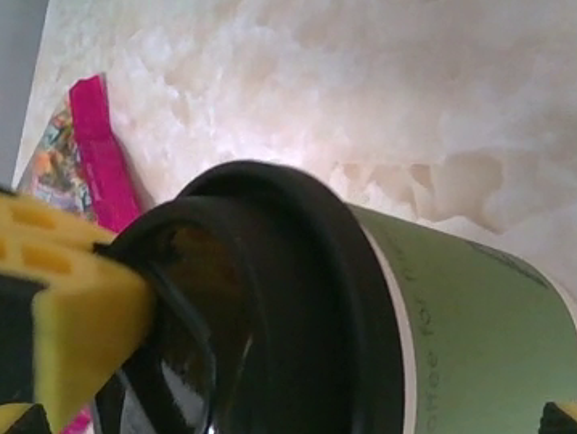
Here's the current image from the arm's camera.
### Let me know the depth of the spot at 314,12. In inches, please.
Roughly 11.6 inches.

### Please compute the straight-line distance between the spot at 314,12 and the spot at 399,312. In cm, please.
21.5 centimetres

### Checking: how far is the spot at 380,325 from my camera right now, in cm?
Its depth is about 10.9 centimetres.

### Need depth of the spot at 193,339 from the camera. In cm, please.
Looks like 12.4 centimetres.

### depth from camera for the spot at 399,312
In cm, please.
I'd say 11.3 centimetres.

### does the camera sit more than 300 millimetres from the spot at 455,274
no

